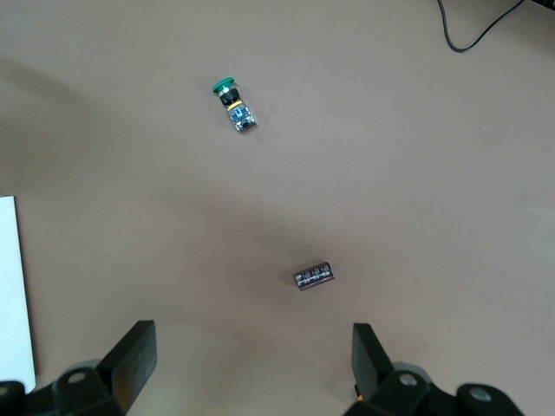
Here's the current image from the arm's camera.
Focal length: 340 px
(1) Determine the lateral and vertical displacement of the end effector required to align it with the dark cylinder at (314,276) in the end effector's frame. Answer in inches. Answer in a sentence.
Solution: To line the gripper up with the dark cylinder at (314,276) in its own frame, it should move 2.8 in right and 3.8 in down.
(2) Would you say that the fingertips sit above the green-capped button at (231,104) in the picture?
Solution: No.
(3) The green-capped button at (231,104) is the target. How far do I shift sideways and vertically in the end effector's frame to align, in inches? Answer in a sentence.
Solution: The alignment correction needed for the green-capped button at (231,104) in the end effector's frame is 2.3 in left and 7.0 in up.
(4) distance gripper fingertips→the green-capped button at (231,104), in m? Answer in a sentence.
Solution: The Euclidean distance from the gripper fingertips to the green-capped button at (231,104) is 0.415 m.
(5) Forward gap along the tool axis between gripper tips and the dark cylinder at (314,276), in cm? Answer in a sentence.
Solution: For the fingertips to be even with the dark cylinder at (314,276), the arm must advance 38.3 cm.
